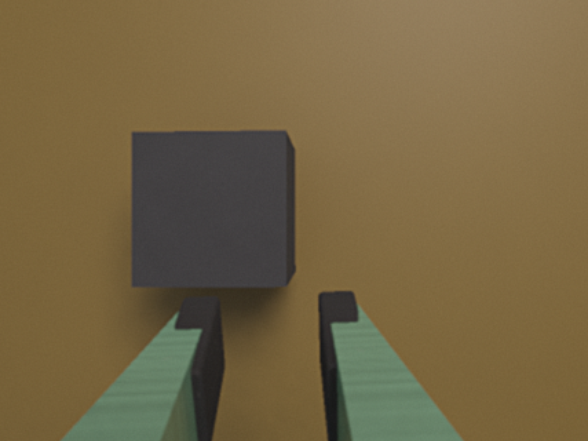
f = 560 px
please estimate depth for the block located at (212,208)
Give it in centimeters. 16.3
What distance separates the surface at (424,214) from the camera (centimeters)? 20.4
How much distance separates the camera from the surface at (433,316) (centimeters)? 20.4
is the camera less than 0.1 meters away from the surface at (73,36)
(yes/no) no
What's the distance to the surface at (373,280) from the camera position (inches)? 8.1
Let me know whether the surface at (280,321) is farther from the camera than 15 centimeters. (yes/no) yes
